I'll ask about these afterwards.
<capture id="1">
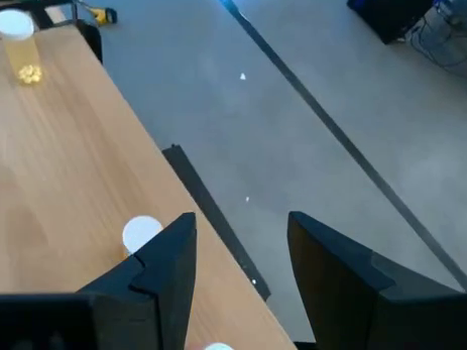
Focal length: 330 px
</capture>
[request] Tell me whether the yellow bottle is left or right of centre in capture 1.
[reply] Left.
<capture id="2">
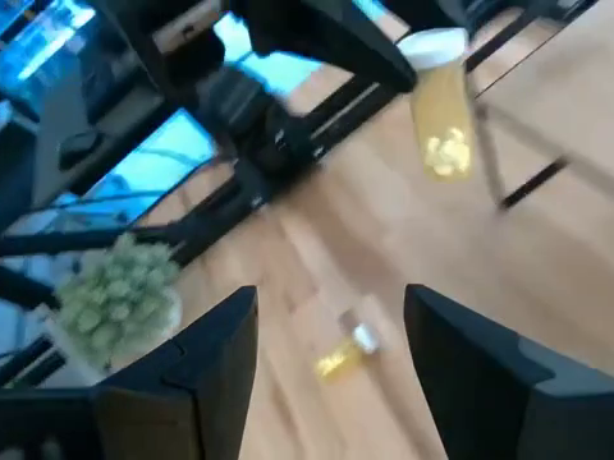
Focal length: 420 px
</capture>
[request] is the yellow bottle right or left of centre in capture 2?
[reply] Right.
